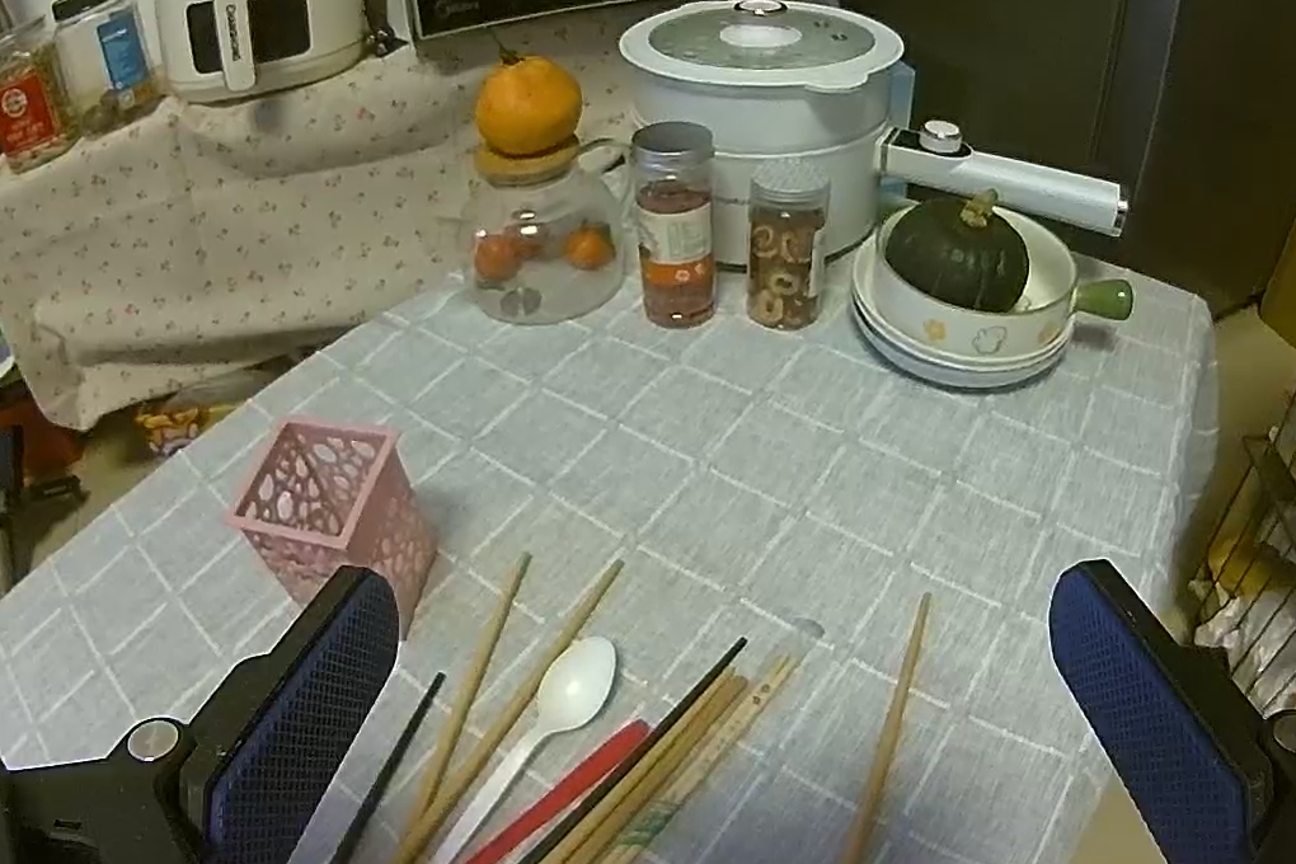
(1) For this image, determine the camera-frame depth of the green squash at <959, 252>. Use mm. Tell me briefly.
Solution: The green squash at <959, 252> sits 504 millimetres from the camera.
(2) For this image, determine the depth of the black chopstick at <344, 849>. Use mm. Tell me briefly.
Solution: The black chopstick at <344, 849> sits 287 millimetres from the camera.
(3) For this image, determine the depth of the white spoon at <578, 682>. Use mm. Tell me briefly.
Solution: The white spoon at <578, 682> sits 359 millimetres from the camera.
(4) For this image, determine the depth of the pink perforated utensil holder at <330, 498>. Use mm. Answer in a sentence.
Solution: The pink perforated utensil holder at <330, 498> sits 413 millimetres from the camera.
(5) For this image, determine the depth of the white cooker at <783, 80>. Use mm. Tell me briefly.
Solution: The white cooker at <783, 80> sits 536 millimetres from the camera.
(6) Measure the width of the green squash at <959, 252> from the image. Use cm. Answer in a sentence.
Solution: The true width of the green squash at <959, 252> is 10 centimetres.
